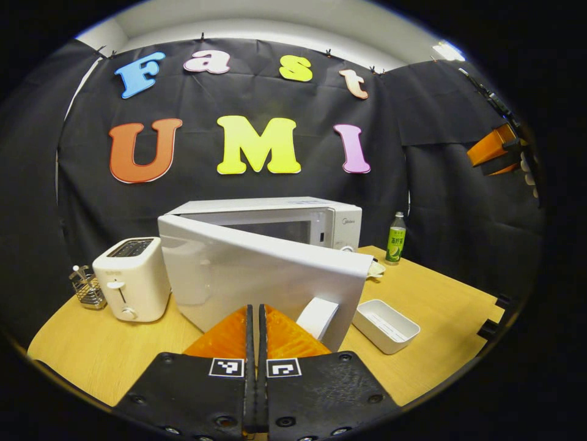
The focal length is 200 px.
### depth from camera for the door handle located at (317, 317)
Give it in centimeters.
12.1

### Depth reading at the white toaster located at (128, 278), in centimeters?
24.7

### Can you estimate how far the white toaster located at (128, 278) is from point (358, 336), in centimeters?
45.5

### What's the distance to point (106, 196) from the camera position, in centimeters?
49.1

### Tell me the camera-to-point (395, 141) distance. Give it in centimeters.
96.3

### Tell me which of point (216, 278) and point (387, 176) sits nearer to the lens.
point (216, 278)

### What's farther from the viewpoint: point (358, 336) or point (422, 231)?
point (422, 231)

